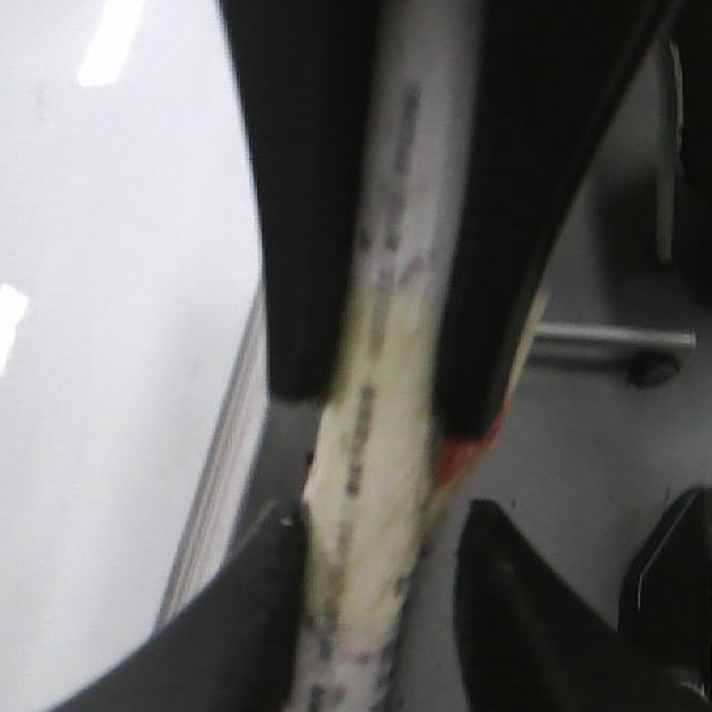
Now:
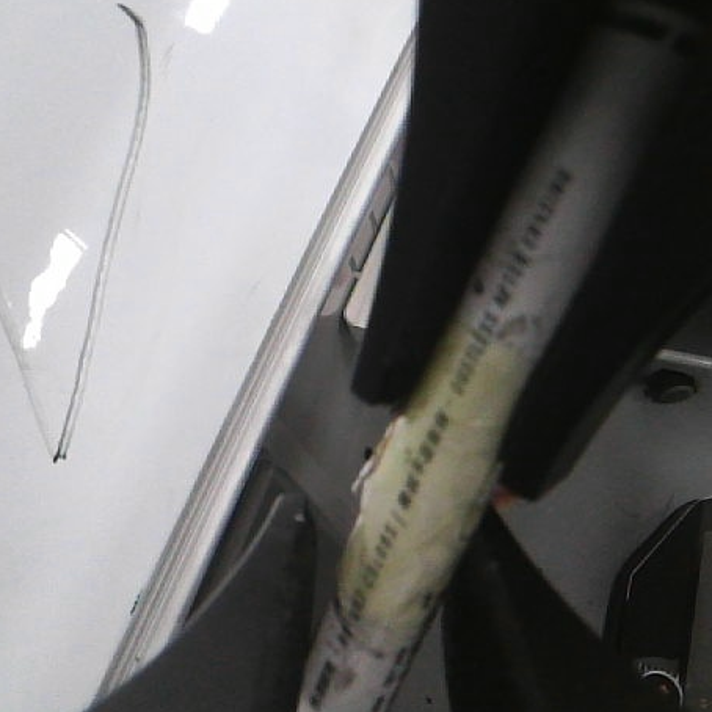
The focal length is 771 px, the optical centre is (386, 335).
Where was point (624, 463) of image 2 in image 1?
[614, 461]
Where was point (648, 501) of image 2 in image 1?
[644, 497]
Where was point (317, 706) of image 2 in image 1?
moved
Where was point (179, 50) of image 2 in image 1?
[67, 113]
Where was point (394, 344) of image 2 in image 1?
moved
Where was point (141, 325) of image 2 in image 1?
[61, 450]
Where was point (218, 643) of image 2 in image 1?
on the gripper
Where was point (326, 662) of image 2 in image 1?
moved
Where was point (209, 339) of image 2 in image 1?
[147, 450]
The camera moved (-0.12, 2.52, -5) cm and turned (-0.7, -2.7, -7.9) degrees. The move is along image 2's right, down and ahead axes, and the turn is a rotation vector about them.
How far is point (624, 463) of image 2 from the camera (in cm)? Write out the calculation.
In image 1: (614, 461)
Lens distortion: small
Without the rotation = (614, 461) rotated by (0.7, 2.7, 7.9) degrees = (634, 486)
Disparity in y = 486 - 463 = 23 px
Pixels from centre = 486 - 335 = 151 px
Depth = (focal length * move down - pixels from centre * move ahead) / disparity = (771 * 2.52 - 151 * (-5)) / 23 = (1942.92 - (-755)) / 23 = 2697.92 / 23 = 117.3 cm
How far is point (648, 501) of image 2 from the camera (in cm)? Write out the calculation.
In image 1: (644, 497)
Lens distortion: small
Without the rotation = (644, 497) rotated by (0.7, 2.7, 7.9) degrees = (660, 527)
Disparity in y = 527 - 501 = 26 px
Pixels from centre = 527 - 335 = 192 px
Depth = (focal length * move down - pixels from centre * move ahead) / disparity = (771 * 2.52 - 192 * (-5)) / 26 = (1942.92 - (-960)) / 26 = 2902.92 / 26 = 111.7 cm
